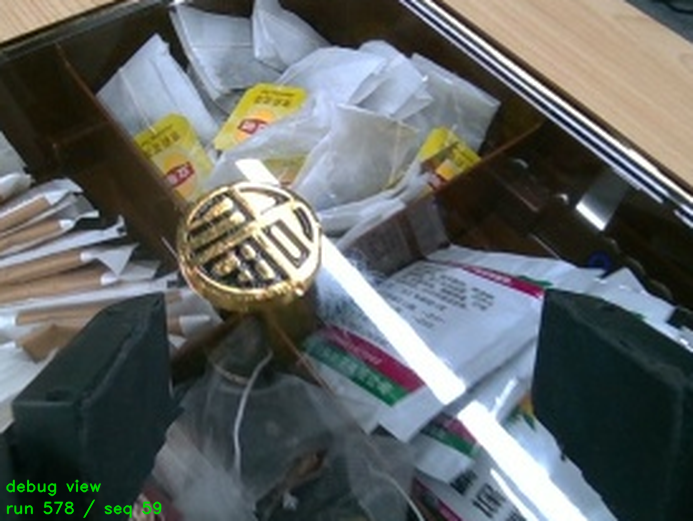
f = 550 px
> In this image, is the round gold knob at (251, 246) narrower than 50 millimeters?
Yes.
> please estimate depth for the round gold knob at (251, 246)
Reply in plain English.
It's 121 millimeters away.
